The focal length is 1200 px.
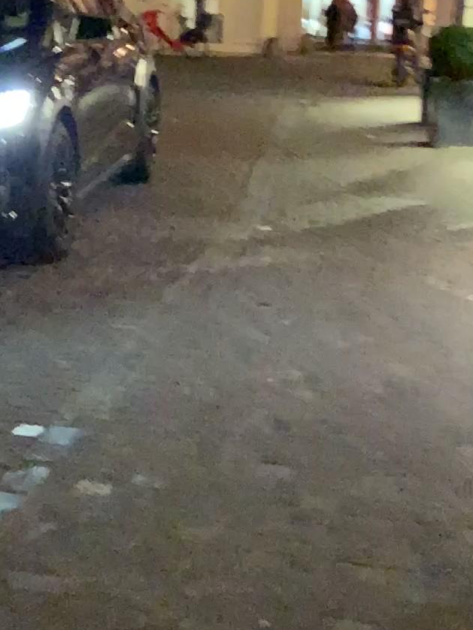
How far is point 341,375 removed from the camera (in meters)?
4.60

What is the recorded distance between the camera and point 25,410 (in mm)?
4050

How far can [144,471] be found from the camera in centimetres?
358

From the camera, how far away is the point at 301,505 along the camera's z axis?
3387 millimetres

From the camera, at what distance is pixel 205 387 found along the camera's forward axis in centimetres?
440

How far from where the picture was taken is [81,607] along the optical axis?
9.03ft
